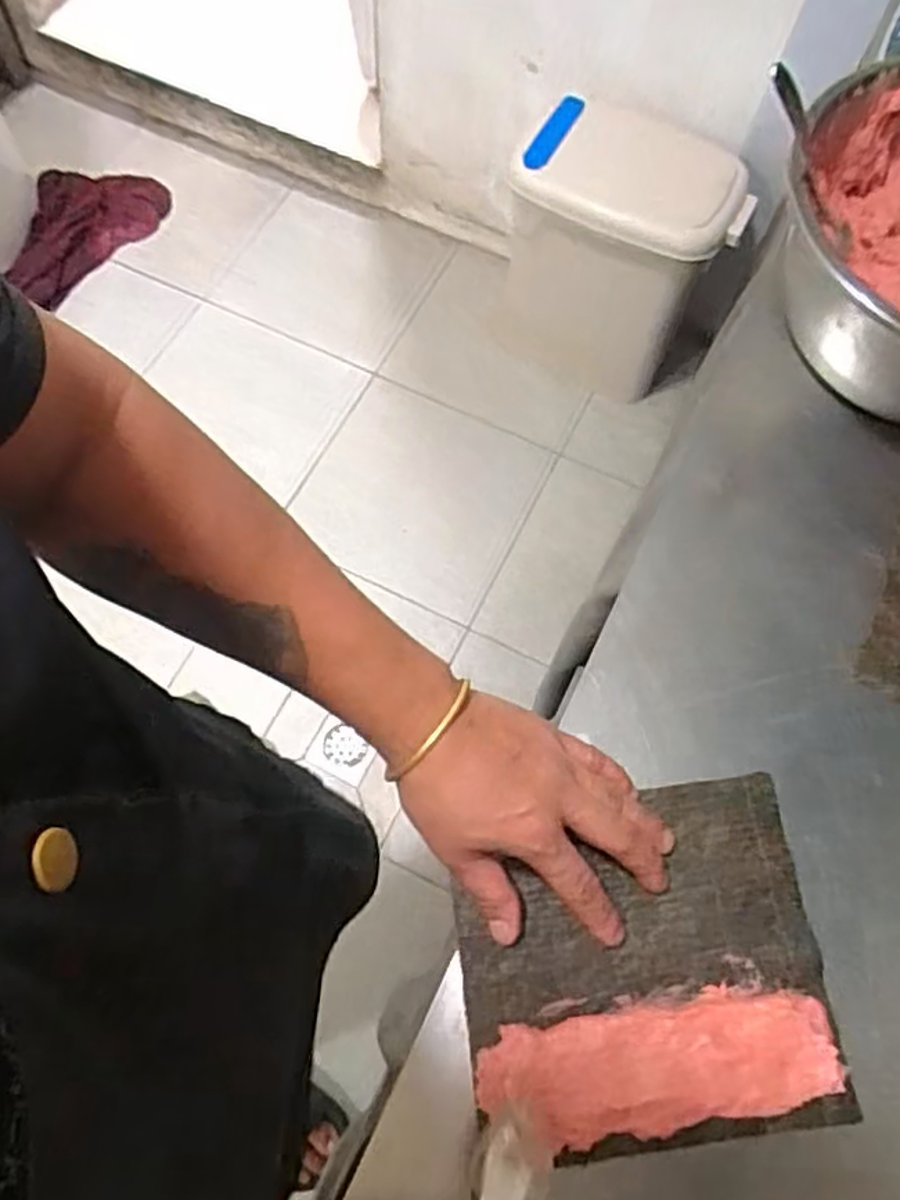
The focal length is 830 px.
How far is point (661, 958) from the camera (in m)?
0.450
